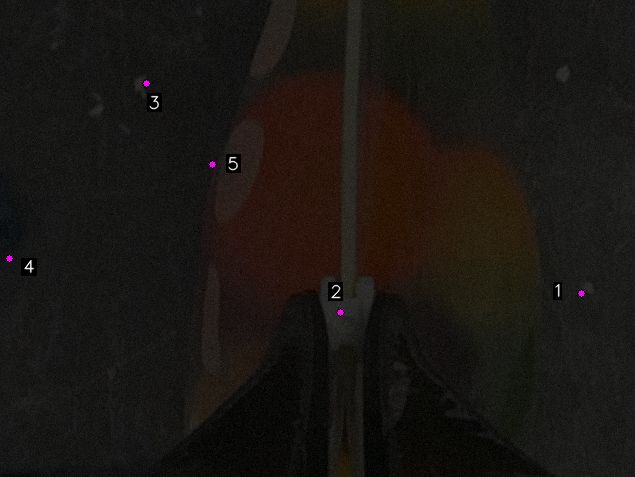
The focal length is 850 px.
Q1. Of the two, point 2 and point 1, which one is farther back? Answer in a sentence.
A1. When point 2 and point 1 are compared by camera distance, the farther is point 1.

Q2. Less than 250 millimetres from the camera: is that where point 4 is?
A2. No.

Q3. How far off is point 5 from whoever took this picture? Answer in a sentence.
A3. Point 5 lies at roughly 407 millimetres from the camera.

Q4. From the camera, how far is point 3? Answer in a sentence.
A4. From the look of it, point 3 is 418 millimetres from the camera.

